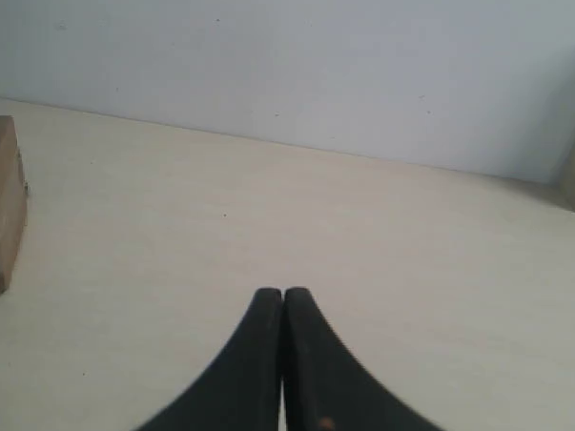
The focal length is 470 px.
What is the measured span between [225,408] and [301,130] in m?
0.60

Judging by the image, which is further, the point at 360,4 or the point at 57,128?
the point at 57,128

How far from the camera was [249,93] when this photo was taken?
639 millimetres

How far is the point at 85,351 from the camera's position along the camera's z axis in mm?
338

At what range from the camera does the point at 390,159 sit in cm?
65.7

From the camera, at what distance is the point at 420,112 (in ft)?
2.01

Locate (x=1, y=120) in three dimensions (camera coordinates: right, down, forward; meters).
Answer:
(-0.252, -0.084, 0.410)

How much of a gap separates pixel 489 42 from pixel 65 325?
20.92 inches

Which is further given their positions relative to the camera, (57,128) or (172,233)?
(57,128)

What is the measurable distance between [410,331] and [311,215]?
178mm

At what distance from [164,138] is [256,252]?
277mm

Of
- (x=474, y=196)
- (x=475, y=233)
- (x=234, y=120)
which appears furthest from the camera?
(x=234, y=120)

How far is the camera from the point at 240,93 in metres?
0.64

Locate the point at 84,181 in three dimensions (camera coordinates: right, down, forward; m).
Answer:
(-0.230, -0.038, 0.530)

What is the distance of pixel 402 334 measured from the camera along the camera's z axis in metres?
0.38

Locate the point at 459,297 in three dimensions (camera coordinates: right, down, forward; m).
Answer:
(0.153, 0.072, 0.429)

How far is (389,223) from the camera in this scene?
1.710 ft

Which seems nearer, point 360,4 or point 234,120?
point 360,4

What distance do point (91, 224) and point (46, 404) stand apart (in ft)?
0.66

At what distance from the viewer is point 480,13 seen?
0.54m

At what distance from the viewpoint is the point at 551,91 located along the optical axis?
571mm

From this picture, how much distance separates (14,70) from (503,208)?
0.70m

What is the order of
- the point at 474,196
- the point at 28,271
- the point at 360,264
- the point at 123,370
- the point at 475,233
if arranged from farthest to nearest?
the point at 474,196, the point at 475,233, the point at 360,264, the point at 28,271, the point at 123,370
